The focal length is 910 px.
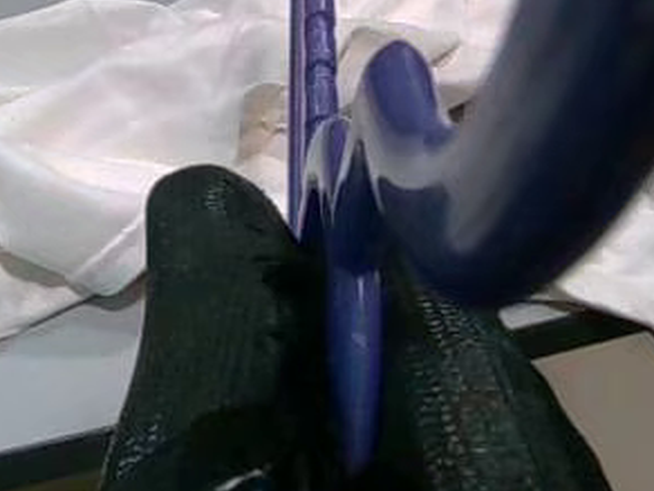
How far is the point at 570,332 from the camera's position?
289mm

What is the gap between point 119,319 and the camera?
28.1 cm

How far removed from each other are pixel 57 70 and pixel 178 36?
2.76 inches

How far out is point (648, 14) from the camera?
52 millimetres

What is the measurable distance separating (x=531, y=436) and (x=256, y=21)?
11.85 inches

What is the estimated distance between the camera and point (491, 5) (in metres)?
0.429

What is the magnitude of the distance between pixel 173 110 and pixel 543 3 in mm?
286

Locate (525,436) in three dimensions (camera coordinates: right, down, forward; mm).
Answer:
(13, 13, 64)

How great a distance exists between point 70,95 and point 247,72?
71 millimetres

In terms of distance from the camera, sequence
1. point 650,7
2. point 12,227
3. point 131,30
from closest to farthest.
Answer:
1. point 650,7
2. point 12,227
3. point 131,30

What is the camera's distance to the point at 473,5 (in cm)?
43.2

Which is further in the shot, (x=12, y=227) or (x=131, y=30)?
(x=131, y=30)

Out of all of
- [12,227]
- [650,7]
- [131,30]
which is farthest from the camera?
[131,30]

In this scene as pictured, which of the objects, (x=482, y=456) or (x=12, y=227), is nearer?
(x=482, y=456)

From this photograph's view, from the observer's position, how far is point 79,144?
321mm

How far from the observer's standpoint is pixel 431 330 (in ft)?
0.219

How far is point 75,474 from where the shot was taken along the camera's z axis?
249 millimetres

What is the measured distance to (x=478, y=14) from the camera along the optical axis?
1.388 feet

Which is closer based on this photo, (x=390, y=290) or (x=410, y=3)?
(x=390, y=290)

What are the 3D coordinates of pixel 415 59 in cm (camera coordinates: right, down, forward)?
(0.7, -1.5, 7.1)

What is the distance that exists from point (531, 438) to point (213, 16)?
396 mm

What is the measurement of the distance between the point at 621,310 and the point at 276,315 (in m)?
0.237

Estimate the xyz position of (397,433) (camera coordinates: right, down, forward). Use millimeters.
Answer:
(5, 13, 64)
